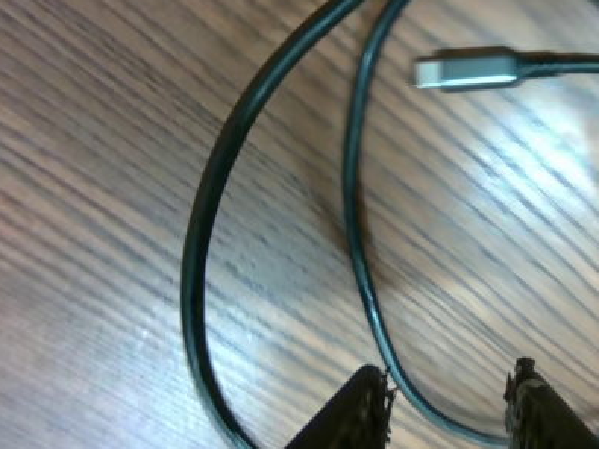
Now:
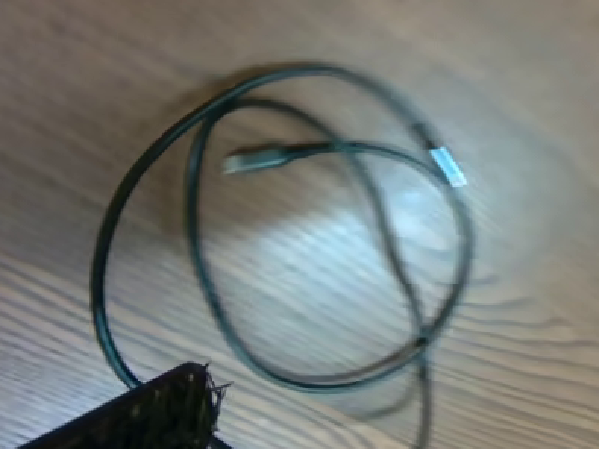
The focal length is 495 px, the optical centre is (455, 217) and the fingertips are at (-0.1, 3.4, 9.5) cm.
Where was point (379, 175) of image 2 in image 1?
out of view
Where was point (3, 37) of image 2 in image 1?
out of view
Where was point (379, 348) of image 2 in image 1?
[591, 391]
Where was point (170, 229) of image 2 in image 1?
[317, 168]
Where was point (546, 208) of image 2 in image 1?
out of view
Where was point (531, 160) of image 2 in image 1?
out of view
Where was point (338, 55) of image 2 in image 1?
out of view
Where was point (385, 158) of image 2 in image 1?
out of view
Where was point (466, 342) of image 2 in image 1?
out of view
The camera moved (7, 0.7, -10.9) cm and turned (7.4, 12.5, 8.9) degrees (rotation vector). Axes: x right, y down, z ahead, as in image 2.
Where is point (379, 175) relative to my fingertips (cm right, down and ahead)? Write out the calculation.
In image 1: out of view, so can't triangulate
Estimated depth ~ 28.2 cm
Right of the camera = (x - centre x) * depth / focal length = (379 - 455) * 28.2 / 495 = -4.3 cm
Down from the camera = (y - centre y) * depth / focal length = (175 - 217) * 28.2 / 495 = -2.4 cm
From the fingertips = (right, down, depth) - fingertips = (-4.3, -2.4, 28.2) - (-0.1, 3.4, 9.5) = (-4.2, -5.8, 18.7) cm
If I closed now, would that point be between the fingertips? no
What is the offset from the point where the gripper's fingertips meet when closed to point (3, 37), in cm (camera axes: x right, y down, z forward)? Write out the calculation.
In image 1: out of view, so can't triangulate
Estimated depth ~ 21.5 cm
Right of the camera ~ -19.9 cm
Down from the camera ~ -7.9 cm
From the fingertips = (right, down, depth) - fingertips = (-19.9, -7.9, 21.5) - (-0.1, 3.4, 9.5) = (-19.8, -11.3, 12.0) cm
If I closed now, would that point be between the fingertips? no
